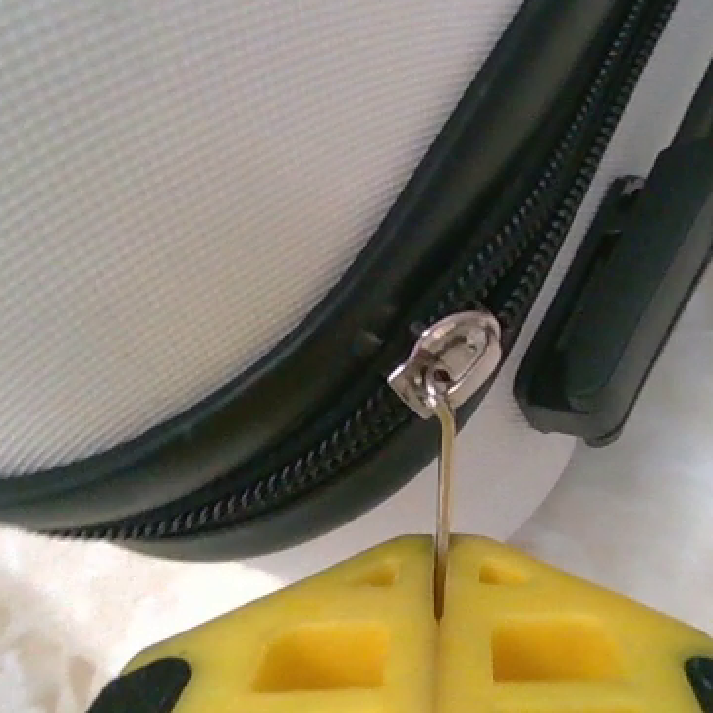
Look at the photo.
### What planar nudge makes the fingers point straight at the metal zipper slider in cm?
Right by 0.3 centimeters / up by 2.3 centimeters.

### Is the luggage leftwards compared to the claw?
Yes.

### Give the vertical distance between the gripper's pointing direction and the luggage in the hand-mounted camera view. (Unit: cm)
Up by 5.4 centimeters.

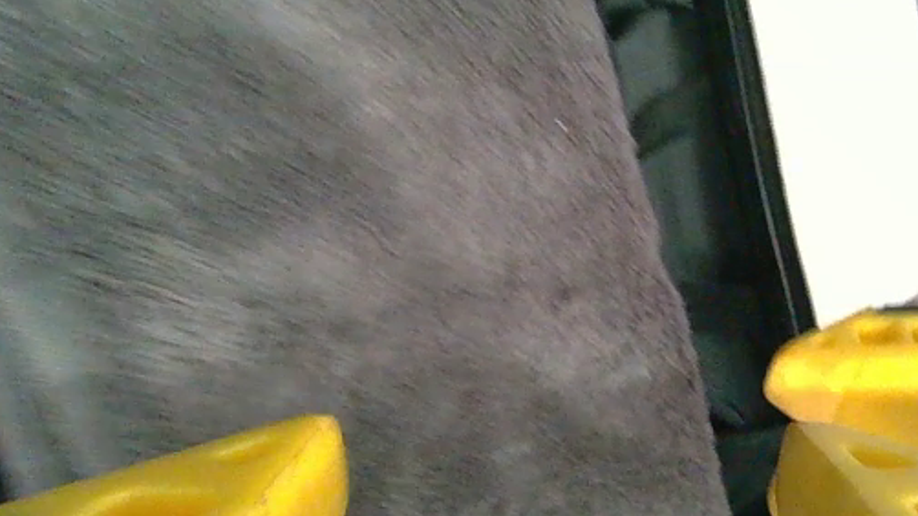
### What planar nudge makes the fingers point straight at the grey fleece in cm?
Left by 5.9 centimeters / up by 0.4 centimeters.

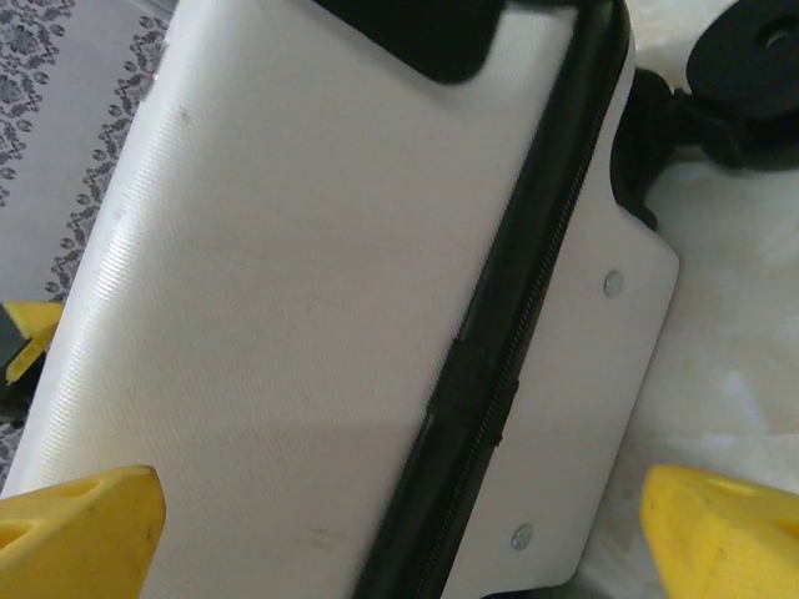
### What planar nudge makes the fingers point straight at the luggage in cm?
Left by 0.8 centimeters / up by 1.5 centimeters.

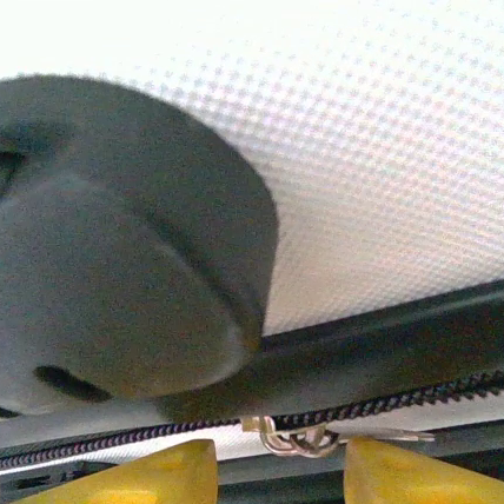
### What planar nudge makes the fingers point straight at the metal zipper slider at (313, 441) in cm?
Right by 0.6 centimeters / up by 0.5 centimeters.

